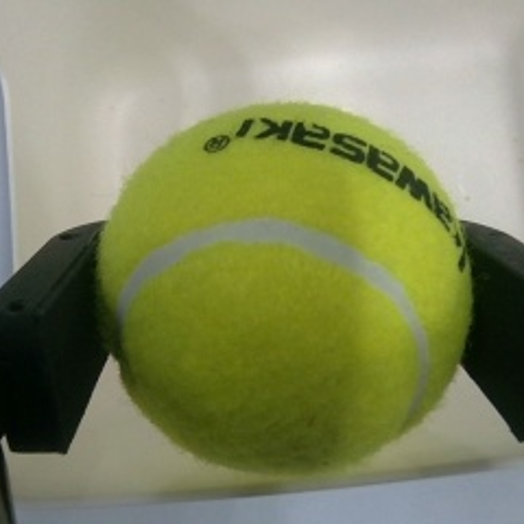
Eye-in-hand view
How wide must the gripper open to fit around the yellow-green tennis ball seen at (284, 271)? Answer in inches.
2.4
What distance is the yellow-green tennis ball seen at (284, 271) from the camera at? Answer in inches.
2.7
